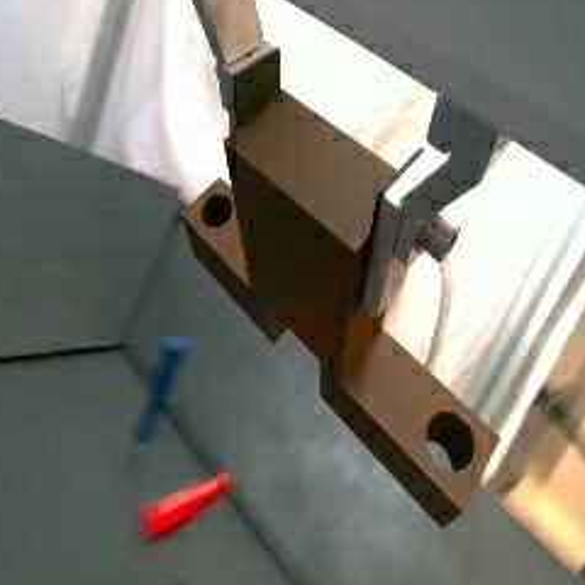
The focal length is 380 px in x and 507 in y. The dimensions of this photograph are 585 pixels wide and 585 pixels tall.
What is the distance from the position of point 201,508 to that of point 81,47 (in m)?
0.856

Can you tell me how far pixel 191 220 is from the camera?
22.2 centimetres

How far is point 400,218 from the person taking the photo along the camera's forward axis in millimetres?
106

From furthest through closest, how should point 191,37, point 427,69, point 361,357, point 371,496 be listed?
point 191,37, point 371,496, point 361,357, point 427,69

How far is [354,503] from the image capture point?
0.429m

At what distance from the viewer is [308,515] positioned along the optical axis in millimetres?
426

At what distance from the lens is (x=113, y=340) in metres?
0.522

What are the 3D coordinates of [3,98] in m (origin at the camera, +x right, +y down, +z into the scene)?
(-0.620, -0.312, 0.809)

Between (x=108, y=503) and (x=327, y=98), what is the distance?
1.736 ft

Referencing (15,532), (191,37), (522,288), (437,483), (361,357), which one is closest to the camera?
(437,483)

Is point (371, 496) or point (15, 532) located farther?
point (371, 496)

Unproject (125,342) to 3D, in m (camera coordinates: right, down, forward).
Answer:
(-0.237, 0.053, 0.538)

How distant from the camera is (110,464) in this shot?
38.4 cm

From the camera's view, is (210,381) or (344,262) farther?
(210,381)

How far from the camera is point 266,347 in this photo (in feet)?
1.719

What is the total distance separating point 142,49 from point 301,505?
2.462 ft

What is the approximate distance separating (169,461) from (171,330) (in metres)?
0.161

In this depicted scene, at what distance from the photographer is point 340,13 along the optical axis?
7.4 centimetres

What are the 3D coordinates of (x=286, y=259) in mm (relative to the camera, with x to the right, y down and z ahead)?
(-2, -10, 150)

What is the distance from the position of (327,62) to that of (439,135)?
1.962 ft

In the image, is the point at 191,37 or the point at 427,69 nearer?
the point at 427,69

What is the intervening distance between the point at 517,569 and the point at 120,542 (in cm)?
39.3

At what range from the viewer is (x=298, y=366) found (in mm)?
508
